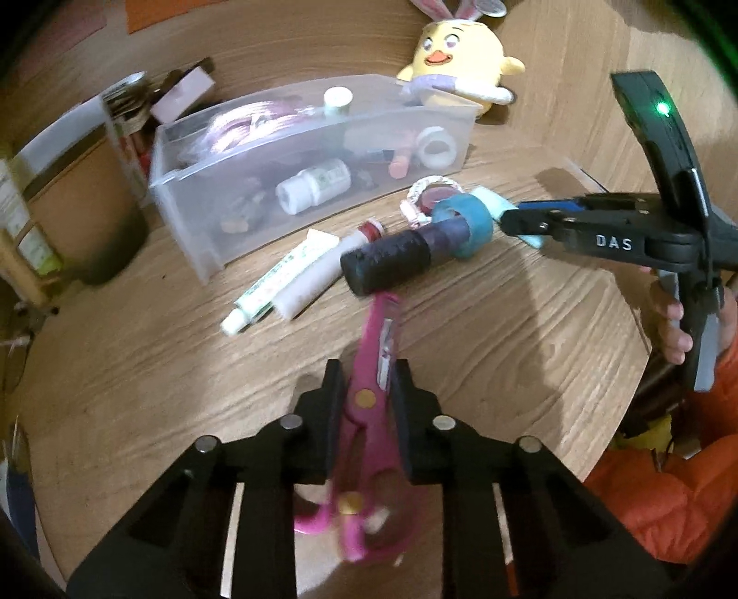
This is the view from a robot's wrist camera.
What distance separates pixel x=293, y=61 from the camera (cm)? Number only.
28.5
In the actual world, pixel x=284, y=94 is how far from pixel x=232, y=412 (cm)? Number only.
29.1
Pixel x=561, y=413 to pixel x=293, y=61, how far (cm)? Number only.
47.8
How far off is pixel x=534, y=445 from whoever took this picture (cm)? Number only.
6.0
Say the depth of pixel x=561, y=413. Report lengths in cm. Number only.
11.5
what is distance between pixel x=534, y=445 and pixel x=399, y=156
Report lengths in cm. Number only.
20.1
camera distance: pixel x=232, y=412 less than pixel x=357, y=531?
No.
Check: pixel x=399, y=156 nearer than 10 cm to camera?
No.
